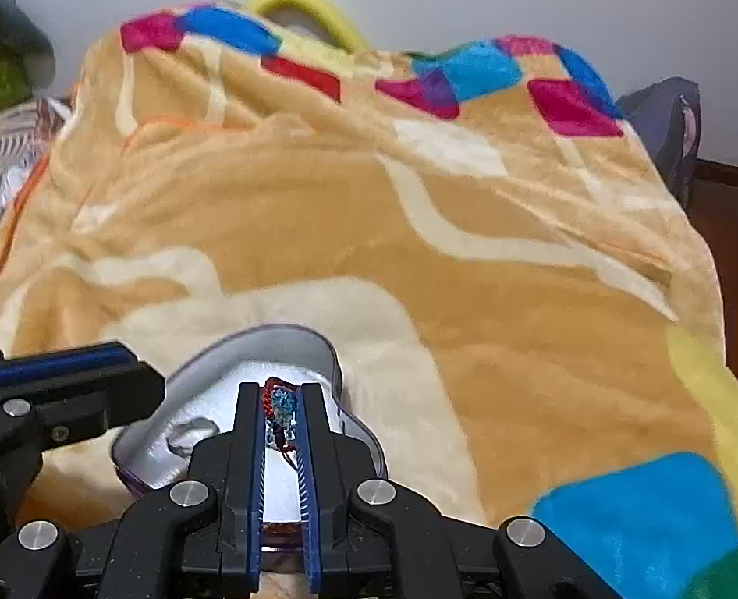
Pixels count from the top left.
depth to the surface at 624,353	8.7in
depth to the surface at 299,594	5.7in
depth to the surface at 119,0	45.6in
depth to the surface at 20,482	2.9in
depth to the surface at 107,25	48.0in
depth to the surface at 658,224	16.7in
